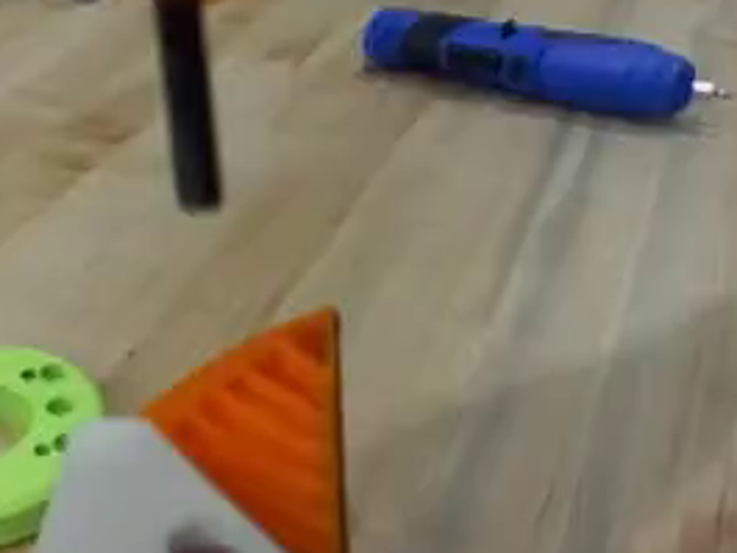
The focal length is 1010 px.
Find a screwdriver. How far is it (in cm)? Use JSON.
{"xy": [607, 76], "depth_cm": 60.7}
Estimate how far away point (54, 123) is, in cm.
57.3
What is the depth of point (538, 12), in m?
0.760
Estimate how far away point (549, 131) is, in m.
0.612
